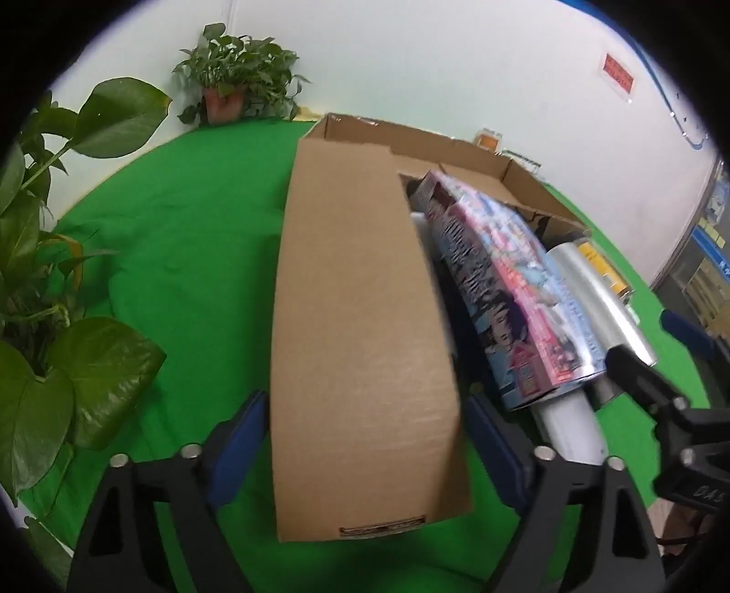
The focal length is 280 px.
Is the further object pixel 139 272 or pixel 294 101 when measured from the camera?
pixel 294 101

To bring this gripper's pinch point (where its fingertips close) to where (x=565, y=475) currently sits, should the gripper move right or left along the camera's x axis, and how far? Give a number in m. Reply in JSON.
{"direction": "right", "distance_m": 0.057}

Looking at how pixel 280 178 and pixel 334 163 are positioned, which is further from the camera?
pixel 280 178

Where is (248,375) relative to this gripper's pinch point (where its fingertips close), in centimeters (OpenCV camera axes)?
(-6.6, 0.0, 1.7)

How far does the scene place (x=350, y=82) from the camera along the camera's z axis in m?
0.647

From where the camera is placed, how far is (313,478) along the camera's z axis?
8.3 cm

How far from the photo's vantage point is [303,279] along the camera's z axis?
0.406 feet

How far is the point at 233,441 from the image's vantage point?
7.6cm

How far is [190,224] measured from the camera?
0.779ft

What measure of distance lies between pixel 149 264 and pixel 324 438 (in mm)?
217

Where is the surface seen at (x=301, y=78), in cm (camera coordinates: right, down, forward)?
(-19.6, -73.2, 63.1)

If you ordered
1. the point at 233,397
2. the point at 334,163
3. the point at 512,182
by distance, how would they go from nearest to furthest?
1. the point at 233,397
2. the point at 334,163
3. the point at 512,182

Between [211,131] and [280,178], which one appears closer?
[280,178]

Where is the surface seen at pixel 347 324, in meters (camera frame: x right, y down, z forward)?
(-0.007, 0.004, 0.115)

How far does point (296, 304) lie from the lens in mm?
117

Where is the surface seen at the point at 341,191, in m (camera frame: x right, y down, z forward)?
(-0.014, -0.075, 0.162)

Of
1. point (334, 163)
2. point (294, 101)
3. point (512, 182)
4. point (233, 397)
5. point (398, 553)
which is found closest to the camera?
point (398, 553)

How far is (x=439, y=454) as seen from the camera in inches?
3.62

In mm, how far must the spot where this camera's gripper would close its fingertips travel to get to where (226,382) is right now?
78

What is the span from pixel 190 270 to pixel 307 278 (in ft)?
0.437

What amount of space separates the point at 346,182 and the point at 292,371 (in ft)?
0.414

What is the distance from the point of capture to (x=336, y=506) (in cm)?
7.9

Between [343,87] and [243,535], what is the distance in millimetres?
980

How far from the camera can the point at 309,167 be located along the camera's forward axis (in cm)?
17.4

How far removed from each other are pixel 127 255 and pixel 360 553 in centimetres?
29.6

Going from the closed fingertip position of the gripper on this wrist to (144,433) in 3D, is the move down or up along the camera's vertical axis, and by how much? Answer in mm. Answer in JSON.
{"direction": "down", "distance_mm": 31}
